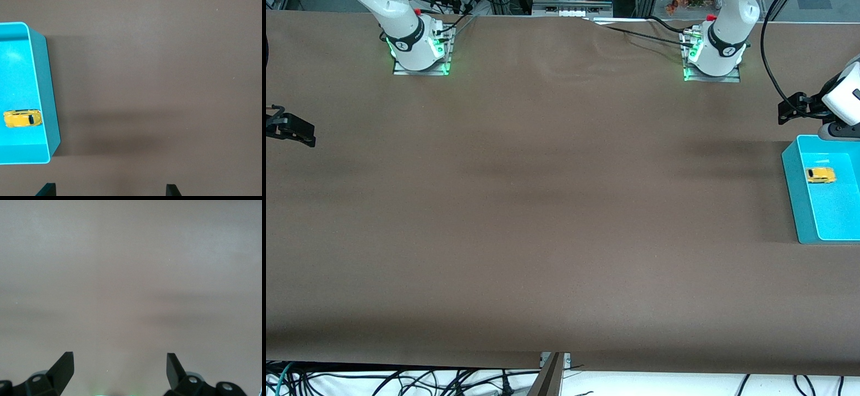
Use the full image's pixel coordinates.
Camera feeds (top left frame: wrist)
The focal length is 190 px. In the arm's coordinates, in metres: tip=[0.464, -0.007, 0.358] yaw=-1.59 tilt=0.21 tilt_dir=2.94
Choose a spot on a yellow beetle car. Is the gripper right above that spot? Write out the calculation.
Yellow beetle car: at (22, 118)
Where the gripper would land: (125, 101)
Error right in the picture ≈ -0.270 m
Error up in the picture ≈ -0.035 m
Picture right, in the arm's axes = (cos(yaw), sin(yaw)) = (cos(-1.59), sin(-1.59)) = (-0.019, -1.000)
Picture up, in the arm's axes = (-sin(yaw), cos(yaw)) = (1.000, -0.019)
Move = error right * picture right + error up * picture up = -0.270 * (-0.019, -1.000) + (-0.035) * (1.000, -0.019) = (-0.030, 0.271) m
New position = tip + move = (0.464, -0.007) + (-0.030, 0.271) = (0.434, 0.264) m
Length of the move = sqrt((-0.030)^2 + 0.271^2) = 0.273 m
Lined up (within 0.02 m)? 0.273 >= 0.02, so no
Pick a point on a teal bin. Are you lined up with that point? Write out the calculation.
Teal bin: at (50, 96)
Where the gripper would land: (125, 101)
Error right in the picture ≈ -0.192 m
Error up in the picture ≈ 0.021 m
Picture right, in the arm's axes = (cos(yaw), sin(yaw)) = (cos(-1.59), sin(-1.59)) = (-0.019, -1.000)
Picture up, in the arm's axes = (-sin(yaw), cos(yaw)) = (1.000, -0.019)
Move = error right * picture right + error up * picture up = -0.192 * (-0.019, -1.000) + 0.021 * (1.000, -0.019) = (0.025, 0.192) m
New position = tip + move = (0.464, -0.007) + (0.025, 0.192) = (0.489, 0.185) m
Length of the move = sqrt(0.025^2 + 0.192^2) = 0.194 m
Lined up (within 0.02 m)? 0.194 >= 0.02, so no
